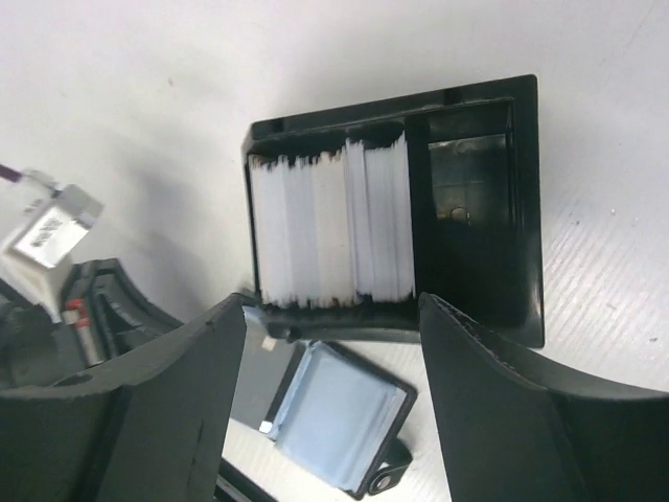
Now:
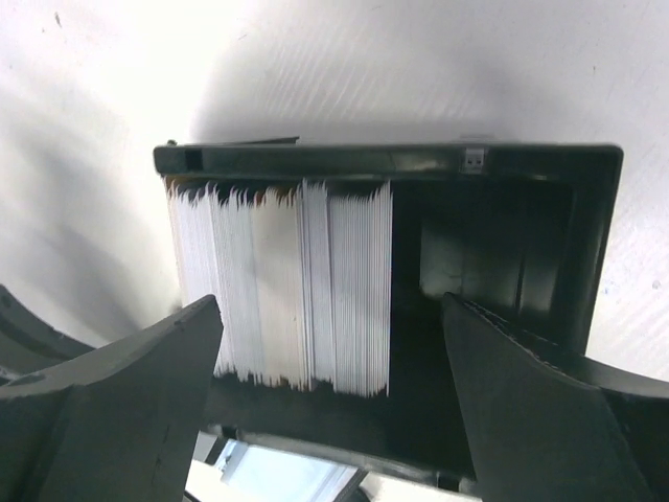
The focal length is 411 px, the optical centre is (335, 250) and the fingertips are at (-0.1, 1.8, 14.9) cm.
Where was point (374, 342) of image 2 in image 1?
[402, 257]
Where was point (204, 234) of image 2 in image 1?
[277, 192]
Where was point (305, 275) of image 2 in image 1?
[350, 212]
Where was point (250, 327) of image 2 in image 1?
[309, 261]
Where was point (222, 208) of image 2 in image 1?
[290, 171]
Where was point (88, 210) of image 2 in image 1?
[174, 217]
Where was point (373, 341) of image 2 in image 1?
[401, 257]
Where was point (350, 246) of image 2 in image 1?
[380, 184]
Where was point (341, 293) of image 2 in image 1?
[376, 223]
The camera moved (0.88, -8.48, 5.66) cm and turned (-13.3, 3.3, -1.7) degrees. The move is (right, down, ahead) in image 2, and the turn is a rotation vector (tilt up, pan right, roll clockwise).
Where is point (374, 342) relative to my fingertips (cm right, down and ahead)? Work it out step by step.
In image 1: (402, 257)
Lens distortion: small
With the camera's turn undone = (402, 257) rotated by (13.3, -3.3, 1.7) degrees = (380, 162)
Shift in y = 162 − 342 = -180 px
Pixels from centre = 162 − 250 = -88 px
Depth = (focal length × move down − pixels from centre × move ahead) / shift = (411 × (-8.48) − (-88) × 5.66) / (-180) = (-3485.28 − (-498.08)) / (-180) = -2987.2 / (-180) = 16.6 cm
Right of the camera = (x − centre x) × depth / focal length = (374 − 335) × 16.6 / 411 = 1.6 cm
Down from the camera = (y − centre y) × depth / focal length = (342 − 250) × 16.6 / 411 = 3.7 cm
From the fingertips = (right, down, depth) − fingertips = (1.6, 3.7, 16.6) − (-0.1, 1.8, 14.9) = (1.7, 1.9, 1.7) cm
Between the fingers? no
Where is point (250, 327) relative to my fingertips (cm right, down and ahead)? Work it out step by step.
In image 1: (309, 261)
Lens distortion: small
With the camera's turn undone = (309, 261) rotated by (13.3, -3.3, 1.7) degrees = (285, 163)
Shift in y = 163 − 327 = -164 px
Pixels from centre = 163 − 250 = -87 px
Depth = (focal length × move down − pixels from centre × move ahead) / shift = (411 × (-8.48) − (-87) × 5.66) / (-164) = (-3485.28 − (-492.42)) / (-164) = -2992.86 / (-164) = 18.2 cm
Right of the camera = (x − centre x) × depth / focal length = (250 − 335) × 18.2 / 411 = -3.8 cm
Down from the camera = (y − centre y) × depth / focal length = (327 − 250) × 18.2 / 411 = 3.4 cm
From the fingertips = (right, down, depth) − fingertips = (-3.8, 3.4, 18.2) − (-0.1, 1.8, 14.9) = (-3.7, 1.6, 3.3) cm
Between the fingers? no
